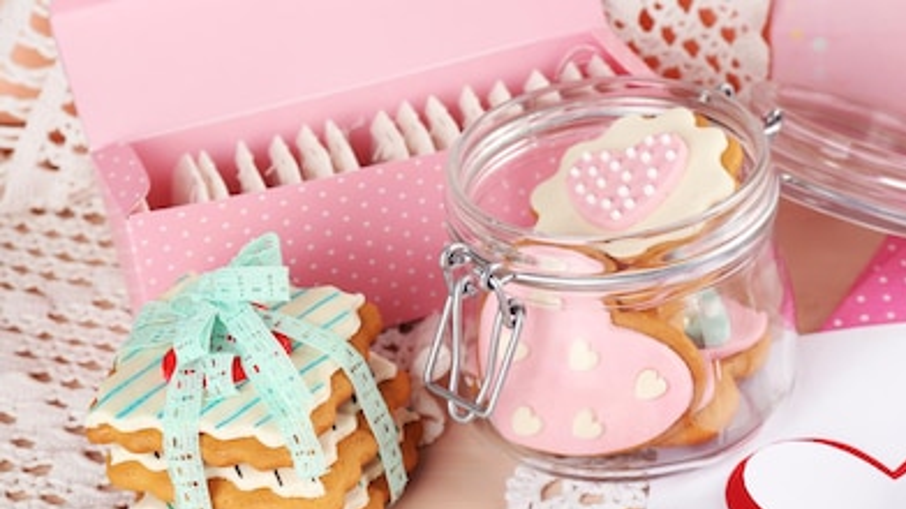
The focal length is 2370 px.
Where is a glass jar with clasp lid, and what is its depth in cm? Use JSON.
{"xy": [620, 276], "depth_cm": 68.7}
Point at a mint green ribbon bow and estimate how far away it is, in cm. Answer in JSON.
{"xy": [273, 375], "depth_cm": 67.4}
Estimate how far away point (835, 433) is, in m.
0.737
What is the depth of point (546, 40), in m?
0.808
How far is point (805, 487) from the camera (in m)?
0.706
